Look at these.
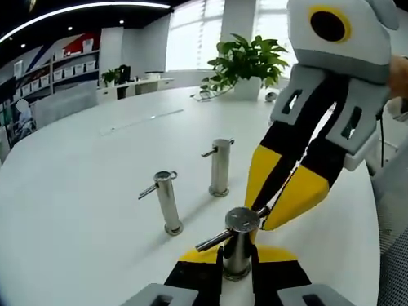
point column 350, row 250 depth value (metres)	0.109
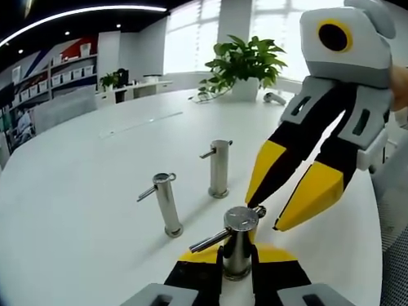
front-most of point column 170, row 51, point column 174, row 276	point column 174, row 276
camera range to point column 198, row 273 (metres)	0.068
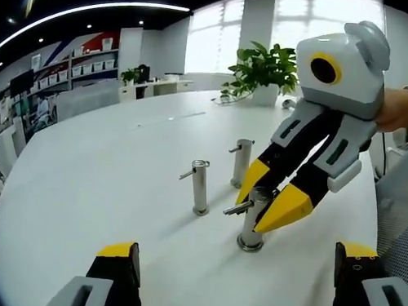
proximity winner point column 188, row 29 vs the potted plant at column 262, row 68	potted plant at column 262, row 68
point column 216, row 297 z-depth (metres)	0.102
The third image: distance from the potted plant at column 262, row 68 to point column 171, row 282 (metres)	0.892
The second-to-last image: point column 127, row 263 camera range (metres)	0.120
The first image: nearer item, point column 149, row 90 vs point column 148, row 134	point column 148, row 134
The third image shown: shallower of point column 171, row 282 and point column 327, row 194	point column 171, row 282
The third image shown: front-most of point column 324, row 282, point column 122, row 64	point column 324, row 282
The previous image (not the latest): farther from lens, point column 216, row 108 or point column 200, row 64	point column 200, row 64
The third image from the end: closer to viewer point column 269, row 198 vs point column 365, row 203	point column 269, row 198
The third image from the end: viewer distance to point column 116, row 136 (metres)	0.382
